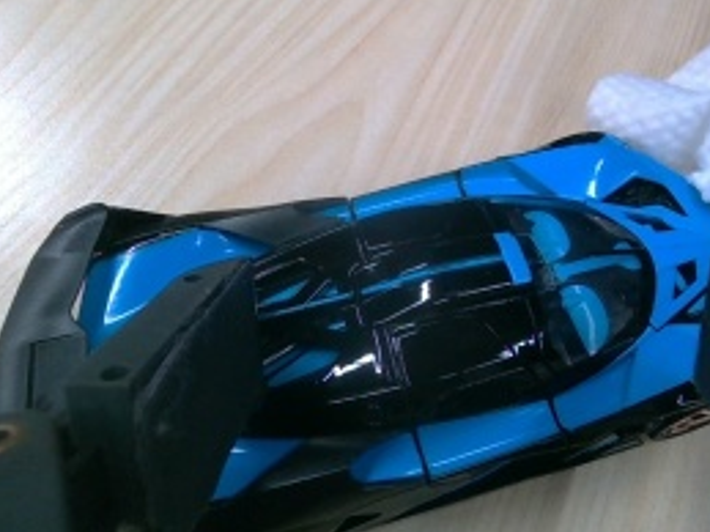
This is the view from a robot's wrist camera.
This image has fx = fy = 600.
- Depth estimate for the surface at (368, 111), please. Give it in m. A rough figure will do. Return JSON.
- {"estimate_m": 0.18}
- From the camera, how far is the surface at (360, 212), in m? A rough figure will do. Return JSON.
- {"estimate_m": 0.12}
- Is the gap between the camera and the surface at (78, 248) smaller than 0.06 metres? Return JSON.
- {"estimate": false}
- What depth does the camera see the surface at (557, 58) at, in m? A rough figure will do. Return JSON.
- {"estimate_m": 0.18}
- what depth is the surface at (275, 363) at
Give it in m. A rough figure will do. Return JSON.
- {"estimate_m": 0.10}
